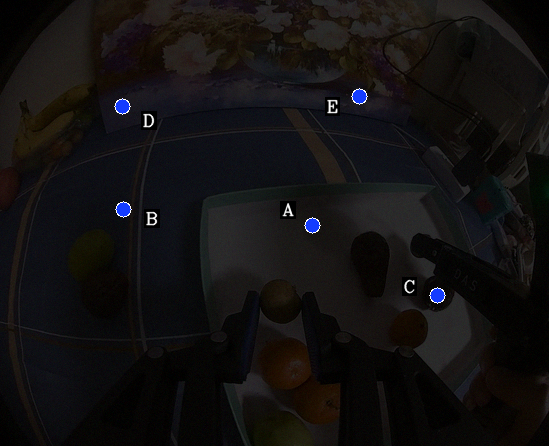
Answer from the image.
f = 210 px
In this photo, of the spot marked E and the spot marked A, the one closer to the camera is the spot marked A.
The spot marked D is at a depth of 19.9 centimetres.
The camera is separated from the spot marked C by 15.1 centimetres.
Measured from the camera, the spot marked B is 16.7 centimetres away.
